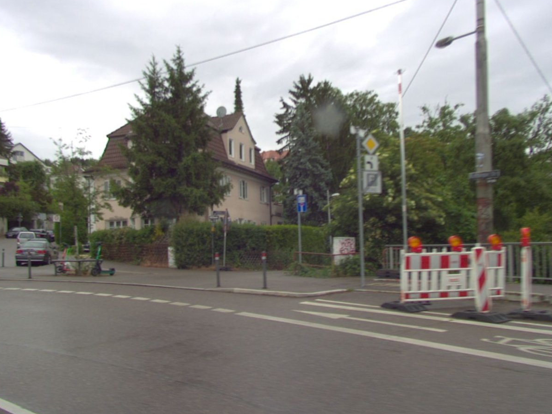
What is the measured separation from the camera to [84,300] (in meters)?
10.5

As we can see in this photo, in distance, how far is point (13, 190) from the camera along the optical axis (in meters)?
67.2

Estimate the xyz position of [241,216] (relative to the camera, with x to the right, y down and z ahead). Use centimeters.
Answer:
(-282, 71, 3708)

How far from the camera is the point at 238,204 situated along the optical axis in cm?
3668

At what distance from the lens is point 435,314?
28.7ft

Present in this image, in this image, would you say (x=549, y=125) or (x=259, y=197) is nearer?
(x=549, y=125)

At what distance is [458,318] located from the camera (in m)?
8.85

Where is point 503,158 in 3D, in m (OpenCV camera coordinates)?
(13.72, -2.85, 29.15)

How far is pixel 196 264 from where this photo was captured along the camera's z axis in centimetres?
2267

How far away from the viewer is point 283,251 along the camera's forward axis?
88.9ft

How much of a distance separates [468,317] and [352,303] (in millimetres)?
2491

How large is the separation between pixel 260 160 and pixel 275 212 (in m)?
5.03

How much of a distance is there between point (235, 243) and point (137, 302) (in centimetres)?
1334

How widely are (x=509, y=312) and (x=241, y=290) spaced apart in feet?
19.4

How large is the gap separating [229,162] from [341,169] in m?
14.9

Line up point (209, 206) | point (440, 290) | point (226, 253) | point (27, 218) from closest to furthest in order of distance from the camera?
point (440, 290) < point (226, 253) < point (209, 206) < point (27, 218)

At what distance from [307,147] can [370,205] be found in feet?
74.9

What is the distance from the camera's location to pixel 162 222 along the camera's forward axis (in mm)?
29979

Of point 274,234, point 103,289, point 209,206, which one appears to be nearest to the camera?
point 103,289

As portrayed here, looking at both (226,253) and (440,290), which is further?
(226,253)

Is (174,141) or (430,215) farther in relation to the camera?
(174,141)

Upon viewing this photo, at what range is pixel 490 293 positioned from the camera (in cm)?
769

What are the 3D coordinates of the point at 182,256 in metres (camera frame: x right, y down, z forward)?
(-4.67, 2.37, 22.64)
